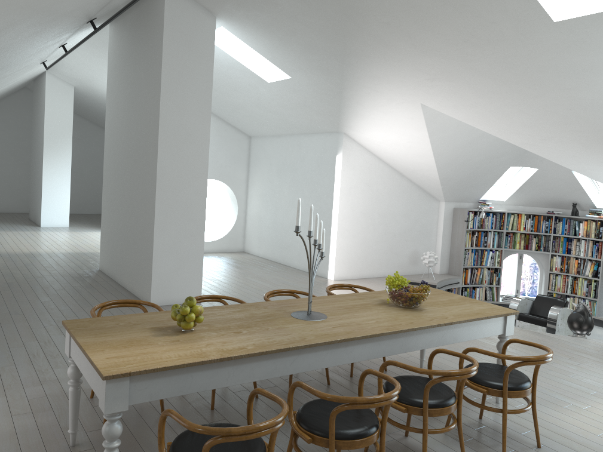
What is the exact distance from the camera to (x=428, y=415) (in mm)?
3243

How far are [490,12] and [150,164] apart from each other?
444 cm

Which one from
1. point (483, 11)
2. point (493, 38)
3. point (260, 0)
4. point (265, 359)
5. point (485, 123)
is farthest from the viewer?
point (485, 123)

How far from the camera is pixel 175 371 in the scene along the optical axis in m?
2.79

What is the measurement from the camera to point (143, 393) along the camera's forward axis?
270cm

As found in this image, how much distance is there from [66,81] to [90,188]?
17.8ft

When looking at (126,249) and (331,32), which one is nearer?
(331,32)

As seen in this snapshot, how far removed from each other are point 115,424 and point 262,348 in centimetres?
86

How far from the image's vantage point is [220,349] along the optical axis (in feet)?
9.93

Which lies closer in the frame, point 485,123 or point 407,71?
point 407,71

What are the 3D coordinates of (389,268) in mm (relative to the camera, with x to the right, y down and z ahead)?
(1692, 810, 10164)

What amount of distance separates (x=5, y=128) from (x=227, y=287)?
12.8 m

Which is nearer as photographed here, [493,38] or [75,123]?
[493,38]

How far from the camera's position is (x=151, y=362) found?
2756 millimetres

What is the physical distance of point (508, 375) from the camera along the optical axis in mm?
3551

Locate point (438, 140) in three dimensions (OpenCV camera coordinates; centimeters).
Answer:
(210, -132, 806)

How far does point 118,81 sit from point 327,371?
589 cm

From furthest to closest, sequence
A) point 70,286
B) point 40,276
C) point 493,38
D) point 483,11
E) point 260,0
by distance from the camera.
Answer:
point 40,276, point 70,286, point 260,0, point 493,38, point 483,11

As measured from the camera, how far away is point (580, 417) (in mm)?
4352

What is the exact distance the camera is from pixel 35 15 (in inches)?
156

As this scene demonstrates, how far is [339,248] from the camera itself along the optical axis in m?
9.41

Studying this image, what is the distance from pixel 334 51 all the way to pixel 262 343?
14.6ft

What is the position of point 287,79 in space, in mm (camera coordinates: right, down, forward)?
(-218, -2221, 7966)
